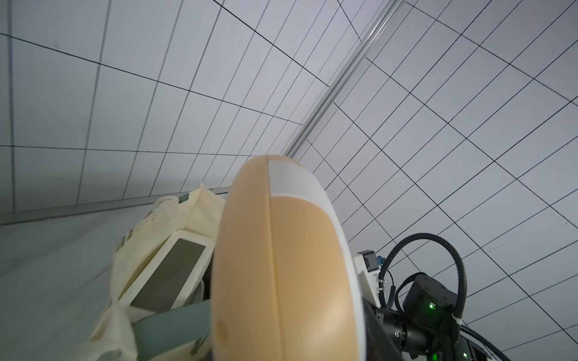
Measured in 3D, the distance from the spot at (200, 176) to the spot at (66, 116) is 325 millimeters.
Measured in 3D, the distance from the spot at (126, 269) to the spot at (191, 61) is 347 millimeters.
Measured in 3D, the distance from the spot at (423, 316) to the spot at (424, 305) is 17 millimeters.
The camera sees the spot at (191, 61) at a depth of 389 millimeters.
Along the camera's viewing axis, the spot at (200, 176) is 637 millimeters out.
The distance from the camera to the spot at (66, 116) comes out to 331 millimeters.
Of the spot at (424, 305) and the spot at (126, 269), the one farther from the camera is the spot at (424, 305).
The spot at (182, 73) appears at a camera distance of 394 millimeters.
